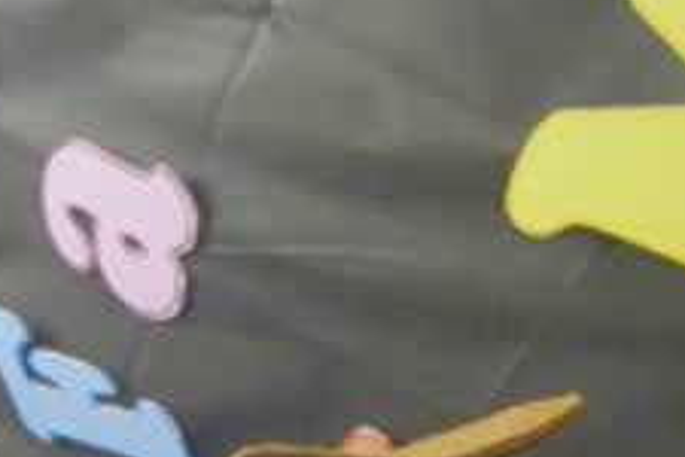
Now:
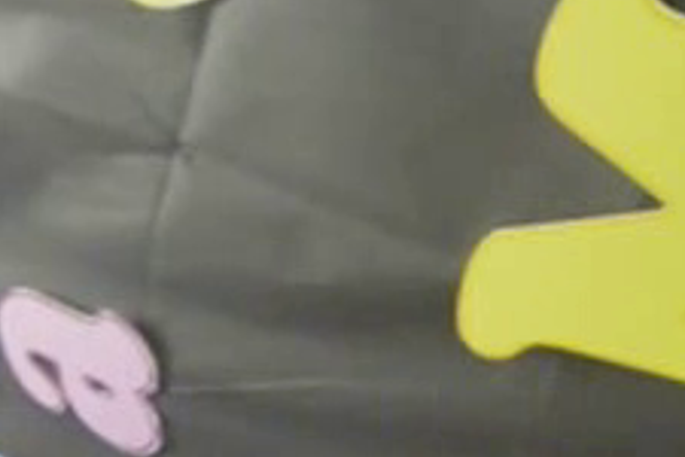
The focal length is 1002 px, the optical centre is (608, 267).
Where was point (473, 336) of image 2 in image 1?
[518, 212]
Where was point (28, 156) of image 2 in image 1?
[117, 12]
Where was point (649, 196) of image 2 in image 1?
out of view
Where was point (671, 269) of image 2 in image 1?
out of view
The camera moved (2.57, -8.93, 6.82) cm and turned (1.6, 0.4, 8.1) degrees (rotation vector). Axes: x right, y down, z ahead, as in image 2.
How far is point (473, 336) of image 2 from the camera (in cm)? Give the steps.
Match in image 1: (518, 212)
Lens distortion: too large to triangulate
Estimated depth ~ 93.3 cm
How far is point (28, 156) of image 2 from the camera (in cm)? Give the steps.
Match in image 1: (117, 12)
Lens distortion: too large to triangulate
Estimated depth ~ 103.7 cm
